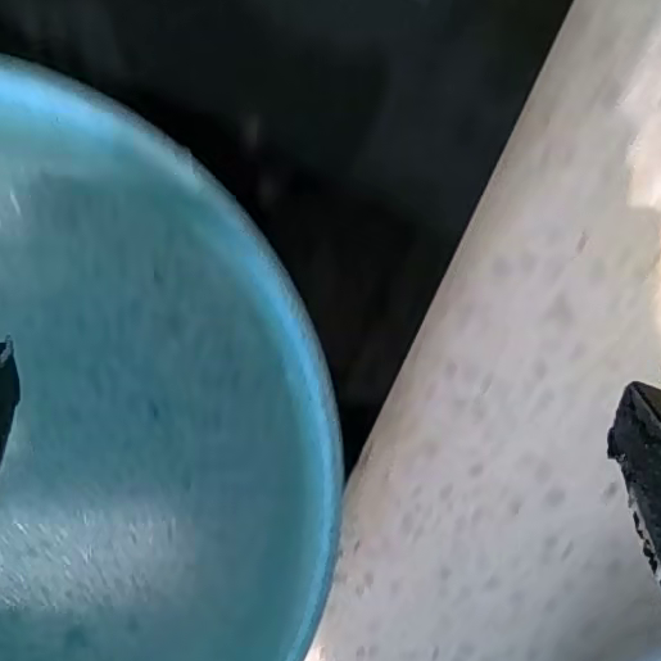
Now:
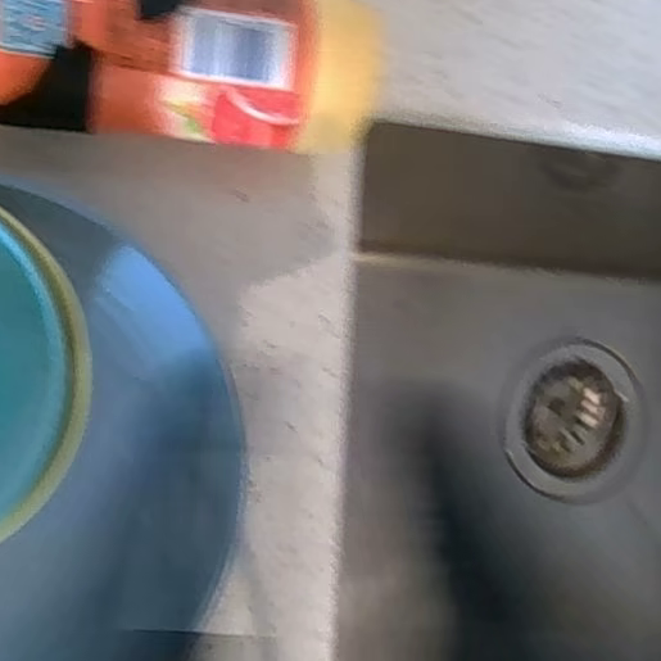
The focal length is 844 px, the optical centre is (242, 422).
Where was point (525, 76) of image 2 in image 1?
out of view
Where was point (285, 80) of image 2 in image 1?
out of view
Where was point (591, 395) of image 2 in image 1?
out of view
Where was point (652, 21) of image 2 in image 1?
out of view
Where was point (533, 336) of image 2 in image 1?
out of view
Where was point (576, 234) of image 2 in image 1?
out of view
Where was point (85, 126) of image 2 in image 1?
out of view
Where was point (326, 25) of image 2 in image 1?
out of view
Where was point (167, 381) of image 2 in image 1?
out of view
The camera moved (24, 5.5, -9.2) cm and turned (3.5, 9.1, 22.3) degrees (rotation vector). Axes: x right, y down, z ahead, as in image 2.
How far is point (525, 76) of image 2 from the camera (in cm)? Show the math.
Same point in image 1: out of view, so can't triangulate
Depth by eye ≈ 36.4 cm
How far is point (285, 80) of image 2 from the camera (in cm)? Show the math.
Same point in image 1: out of view, so can't triangulate
Depth by eye ≈ 28.3 cm
